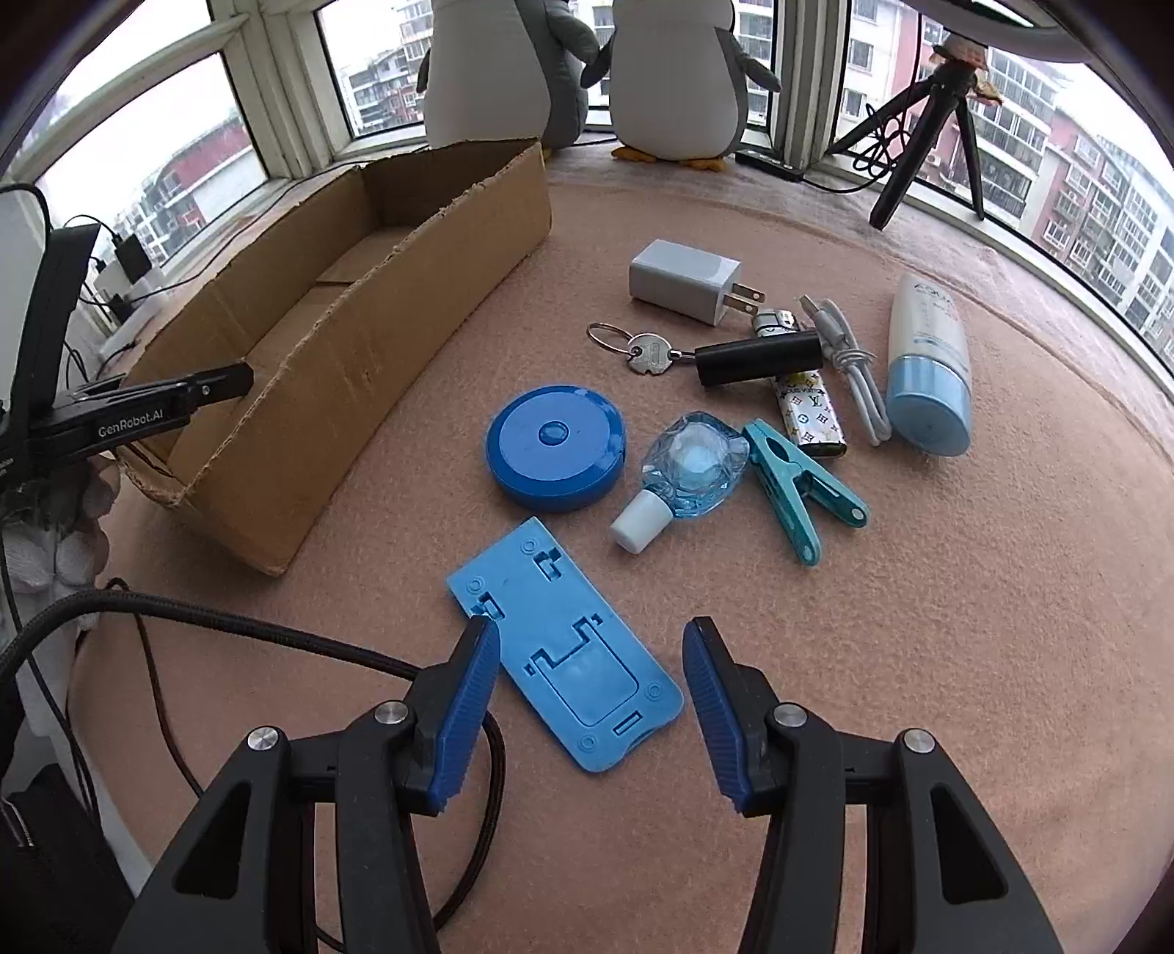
Could the gripper sweep through the whole right half of the photo and hit the patterned lighter?
yes

Suppose the image is mirrored across its vertical midline. Is the cardboard box at pixel (340,303) then left or right of centre?
right

